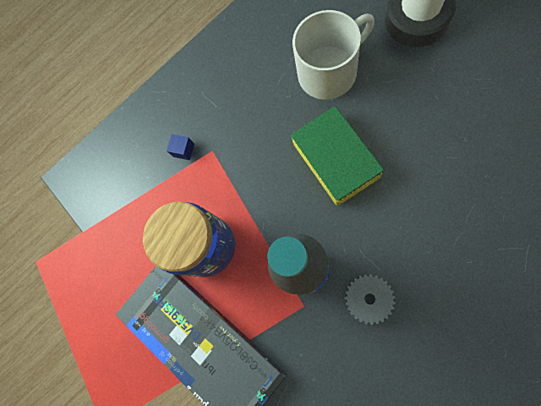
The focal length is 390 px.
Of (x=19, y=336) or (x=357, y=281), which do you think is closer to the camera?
(x=357, y=281)

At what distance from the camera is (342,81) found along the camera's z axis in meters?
0.532

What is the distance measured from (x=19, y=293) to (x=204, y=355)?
1.279 m

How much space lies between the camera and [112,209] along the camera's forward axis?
0.587 metres

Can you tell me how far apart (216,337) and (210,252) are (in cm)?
12.7

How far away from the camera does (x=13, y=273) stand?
1471mm

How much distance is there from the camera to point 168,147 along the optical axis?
56.5 centimetres

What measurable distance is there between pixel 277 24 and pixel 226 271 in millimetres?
385

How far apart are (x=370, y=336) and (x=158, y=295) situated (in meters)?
0.281

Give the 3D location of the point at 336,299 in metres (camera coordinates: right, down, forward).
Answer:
(0.085, 0.126, 0.510)

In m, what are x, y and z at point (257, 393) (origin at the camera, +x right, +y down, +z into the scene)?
(-0.016, 0.233, 0.479)

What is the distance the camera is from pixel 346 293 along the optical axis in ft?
1.602

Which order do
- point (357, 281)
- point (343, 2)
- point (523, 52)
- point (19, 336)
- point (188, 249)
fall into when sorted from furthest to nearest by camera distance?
1. point (19, 336)
2. point (343, 2)
3. point (523, 52)
4. point (357, 281)
5. point (188, 249)

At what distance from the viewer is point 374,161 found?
19.92 inches

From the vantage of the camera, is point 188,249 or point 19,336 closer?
point 188,249

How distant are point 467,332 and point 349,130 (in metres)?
0.291

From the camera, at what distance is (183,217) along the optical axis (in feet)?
1.456

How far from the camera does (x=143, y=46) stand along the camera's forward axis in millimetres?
1597

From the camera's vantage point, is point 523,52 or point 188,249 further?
point 523,52

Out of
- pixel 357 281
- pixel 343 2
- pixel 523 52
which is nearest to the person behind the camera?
pixel 357 281

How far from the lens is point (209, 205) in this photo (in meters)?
0.563

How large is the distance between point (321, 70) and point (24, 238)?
1.446 m

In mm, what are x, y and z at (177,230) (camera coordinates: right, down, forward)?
(-104, 31, 442)
